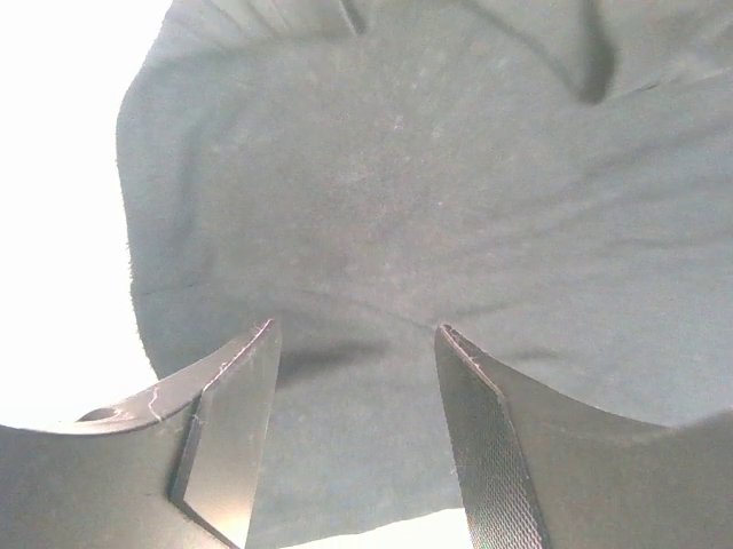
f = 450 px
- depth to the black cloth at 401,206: 19.5 centimeters
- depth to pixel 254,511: 24.5 centimeters
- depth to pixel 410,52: 17.2 centimeters
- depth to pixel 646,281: 23.4 centimeters
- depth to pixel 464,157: 19.2 centimeters
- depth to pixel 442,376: 14.0 centimeters
